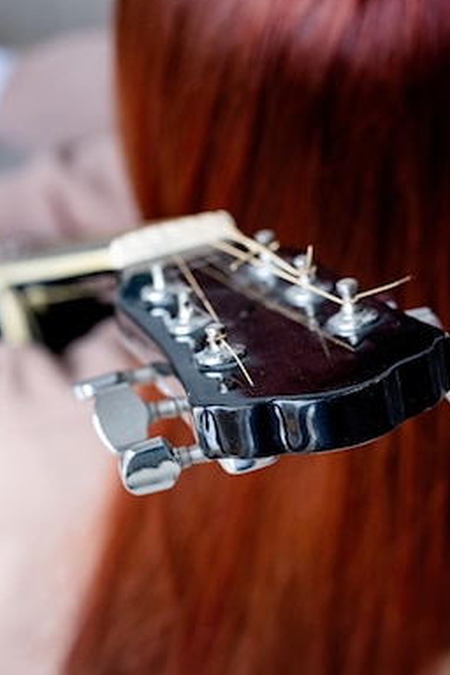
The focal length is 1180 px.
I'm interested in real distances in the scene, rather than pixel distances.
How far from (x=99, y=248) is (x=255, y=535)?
7.1 inches

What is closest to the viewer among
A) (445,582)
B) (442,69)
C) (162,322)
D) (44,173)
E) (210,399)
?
(210,399)

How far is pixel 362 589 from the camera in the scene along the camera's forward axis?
518mm

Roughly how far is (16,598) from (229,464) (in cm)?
35

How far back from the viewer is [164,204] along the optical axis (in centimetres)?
52

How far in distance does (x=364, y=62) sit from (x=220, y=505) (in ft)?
0.62

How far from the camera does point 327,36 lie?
0.44m

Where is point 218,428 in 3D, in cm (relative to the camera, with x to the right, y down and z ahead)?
(0, 2, 24)

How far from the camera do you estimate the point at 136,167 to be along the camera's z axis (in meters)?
0.55

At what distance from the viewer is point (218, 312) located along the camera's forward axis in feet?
0.96

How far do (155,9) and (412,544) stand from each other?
252 mm

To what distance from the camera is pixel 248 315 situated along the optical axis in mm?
288

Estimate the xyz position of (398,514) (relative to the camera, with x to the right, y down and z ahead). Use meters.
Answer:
(0.07, 0.07, 0.49)

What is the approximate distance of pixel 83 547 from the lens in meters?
0.54

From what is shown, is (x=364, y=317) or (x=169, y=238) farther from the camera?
(x=169, y=238)

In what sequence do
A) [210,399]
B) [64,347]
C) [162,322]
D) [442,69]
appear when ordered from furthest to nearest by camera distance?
1. [64,347]
2. [442,69]
3. [162,322]
4. [210,399]

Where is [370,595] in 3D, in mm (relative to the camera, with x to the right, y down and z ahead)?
(64, 113, 521)

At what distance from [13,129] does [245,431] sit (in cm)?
88

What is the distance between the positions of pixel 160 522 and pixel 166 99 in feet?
0.60

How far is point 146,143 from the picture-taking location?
0.53 meters

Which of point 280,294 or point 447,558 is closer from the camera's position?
point 280,294

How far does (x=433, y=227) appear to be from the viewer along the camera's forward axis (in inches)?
17.8

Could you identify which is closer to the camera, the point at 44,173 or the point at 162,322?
the point at 162,322
